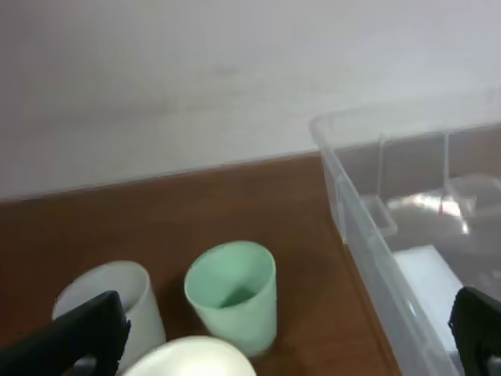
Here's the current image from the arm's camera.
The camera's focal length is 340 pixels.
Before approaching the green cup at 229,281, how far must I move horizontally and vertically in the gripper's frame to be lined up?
In the gripper frame, pointing the fingers straight at the green cup at 229,281 calls for a shift of 6.1 cm to the left and 15.8 cm down.
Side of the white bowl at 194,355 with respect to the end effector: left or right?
In the photo, the white bowl at 194,355 is found to the left of the gripper.
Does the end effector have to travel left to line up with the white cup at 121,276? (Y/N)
Y
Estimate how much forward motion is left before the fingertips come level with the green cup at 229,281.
In the gripper's forward direction, the gap from the tips to the green cup at 229,281 measures 18.9 cm.
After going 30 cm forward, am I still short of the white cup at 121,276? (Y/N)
N
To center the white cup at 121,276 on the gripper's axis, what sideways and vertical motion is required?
Aligning the claw with the white cup at 121,276 in the end effector's frame takes 16.2 cm to the left and 14.6 cm down.
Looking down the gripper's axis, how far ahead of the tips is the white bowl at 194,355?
The fingertips would draw even with the white bowl at 194,355 after a forward move of 12.2 cm.
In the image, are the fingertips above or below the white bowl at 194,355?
In the image, the fingertips are above the white bowl at 194,355.
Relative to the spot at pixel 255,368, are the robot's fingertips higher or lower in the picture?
The robot's fingertips are higher in the picture.
